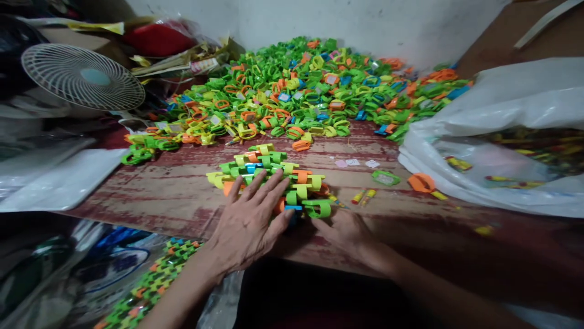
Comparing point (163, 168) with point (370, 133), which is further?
point (370, 133)

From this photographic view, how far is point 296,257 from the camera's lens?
9.78 inches

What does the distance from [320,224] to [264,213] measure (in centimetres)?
11.4

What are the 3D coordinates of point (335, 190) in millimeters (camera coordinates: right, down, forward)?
(115, 80, 345)

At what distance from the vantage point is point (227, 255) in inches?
6.14

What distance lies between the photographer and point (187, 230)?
301mm

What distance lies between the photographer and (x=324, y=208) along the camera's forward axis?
198mm

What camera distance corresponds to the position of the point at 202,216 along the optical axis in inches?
12.61

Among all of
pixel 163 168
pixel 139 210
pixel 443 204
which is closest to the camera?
pixel 443 204

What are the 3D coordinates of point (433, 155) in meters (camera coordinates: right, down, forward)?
(0.341, -0.031, 0.333)

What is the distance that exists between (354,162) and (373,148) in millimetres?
103

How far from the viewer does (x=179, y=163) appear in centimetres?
45.2

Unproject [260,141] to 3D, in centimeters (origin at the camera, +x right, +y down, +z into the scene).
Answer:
(-9.4, -11.1, 51.4)

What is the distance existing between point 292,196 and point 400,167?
0.34 m

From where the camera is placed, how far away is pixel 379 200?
0.32 meters

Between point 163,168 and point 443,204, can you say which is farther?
point 163,168

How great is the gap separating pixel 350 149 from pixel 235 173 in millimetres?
356

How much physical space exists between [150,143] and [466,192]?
0.86 metres

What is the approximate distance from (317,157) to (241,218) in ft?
1.04

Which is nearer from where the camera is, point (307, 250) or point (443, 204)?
point (307, 250)

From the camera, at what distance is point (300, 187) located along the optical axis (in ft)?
0.75

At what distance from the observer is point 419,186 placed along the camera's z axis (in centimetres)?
32.6

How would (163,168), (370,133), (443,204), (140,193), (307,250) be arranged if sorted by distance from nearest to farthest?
(307,250)
(443,204)
(140,193)
(163,168)
(370,133)
